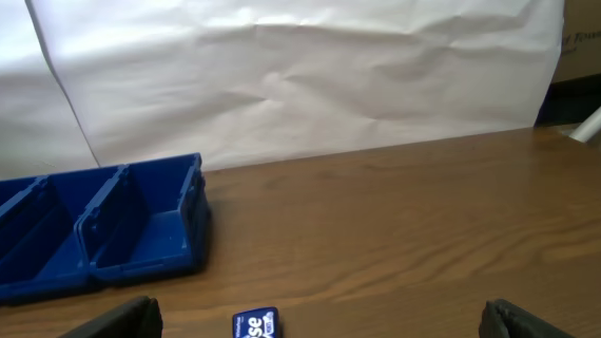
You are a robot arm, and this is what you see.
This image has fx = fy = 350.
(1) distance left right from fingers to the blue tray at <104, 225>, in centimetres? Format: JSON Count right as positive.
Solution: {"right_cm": -23.9}
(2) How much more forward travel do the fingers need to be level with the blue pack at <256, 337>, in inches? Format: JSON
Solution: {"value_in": 4.4}
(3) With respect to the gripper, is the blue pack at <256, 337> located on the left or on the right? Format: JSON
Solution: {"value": "left"}
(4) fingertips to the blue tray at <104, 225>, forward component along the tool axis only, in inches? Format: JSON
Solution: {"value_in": 9.0}
